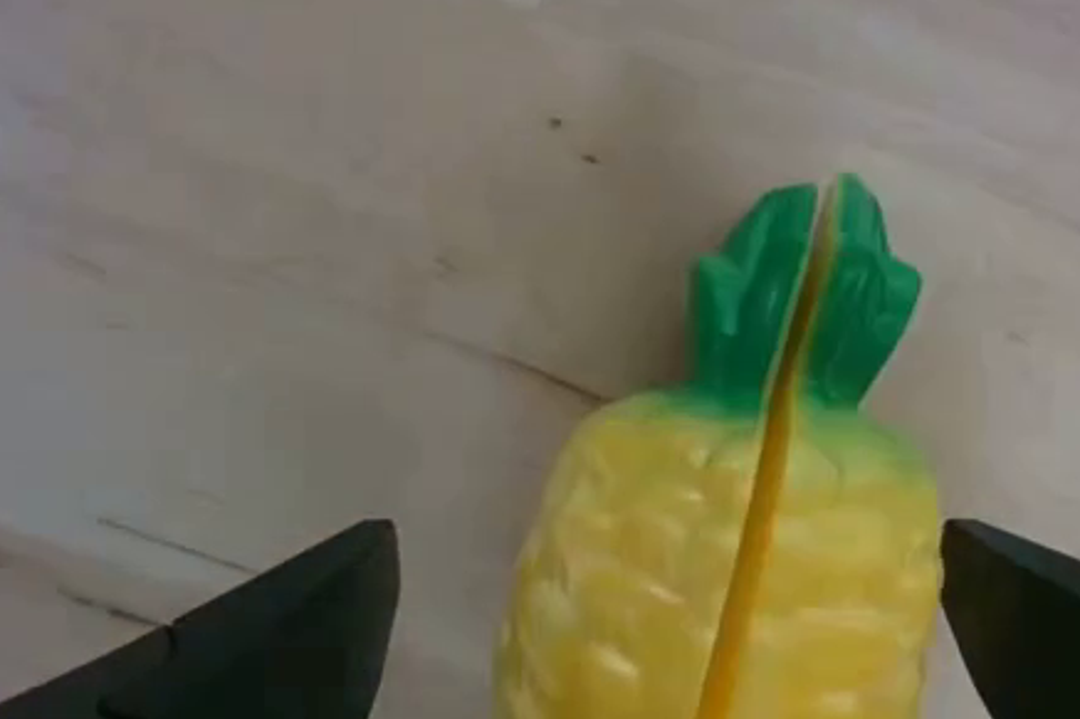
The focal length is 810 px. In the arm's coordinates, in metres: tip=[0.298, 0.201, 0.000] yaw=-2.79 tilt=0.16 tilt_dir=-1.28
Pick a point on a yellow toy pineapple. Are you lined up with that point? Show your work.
Yellow toy pineapple: pixel (732, 631)
Where the gripper would land: (692, 553)
Offset right in the picture ≈ 0.001 m
Offset up in the picture ≈ 0.005 m (measured parallel to the ground, though from here the point appears below the landing spot)
Picture right, in the arm's axes = (cos(yaw), sin(yaw)) = (cos(-2.79), sin(-2.79)) = (-0.939, -0.344)
Picture up, in the arm's axes = (-sin(yaw), cos(yaw)) = (0.344, -0.939)
Move = offset right × picture right + offset up × picture up = 0.001 × (-0.939, -0.344) + 0.005 × (0.344, -0.939) = (0.001, -0.005) m
New position = tip + move = (0.298, 0.201) + (0.001, -0.005) = (0.299, 0.196) m
Length of the move = √(0.001² + (-0.005)²) = 0.005 m
Lined up (within 0.02 m)? 0.005 < 0.02, so yes
